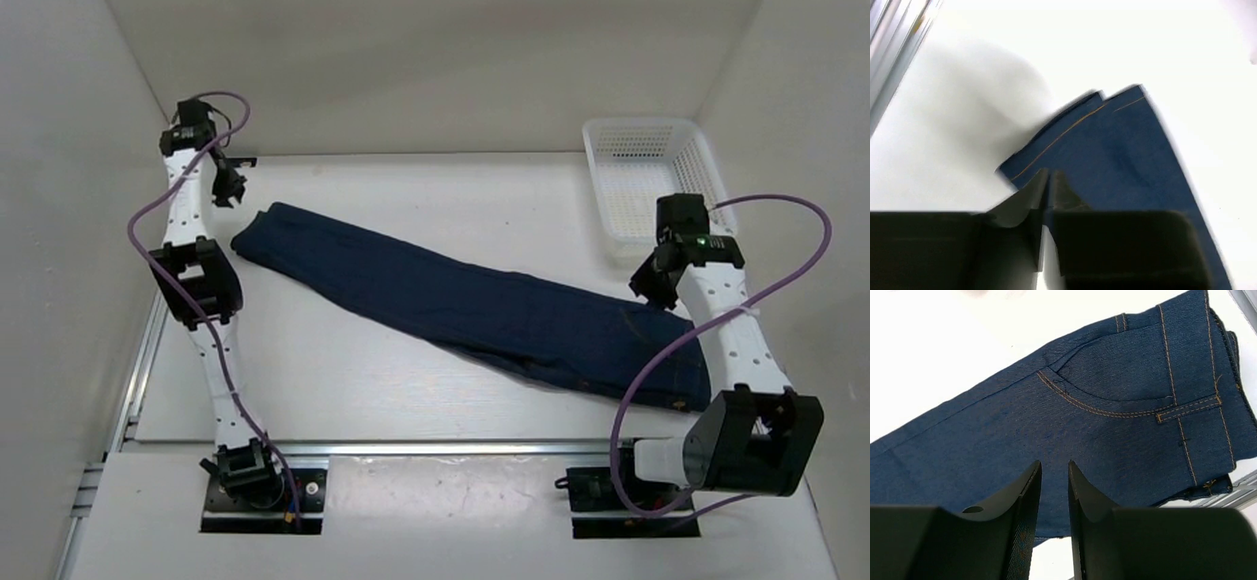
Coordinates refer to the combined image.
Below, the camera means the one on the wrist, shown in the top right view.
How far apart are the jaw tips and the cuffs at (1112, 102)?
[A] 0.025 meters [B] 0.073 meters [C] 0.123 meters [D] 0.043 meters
C
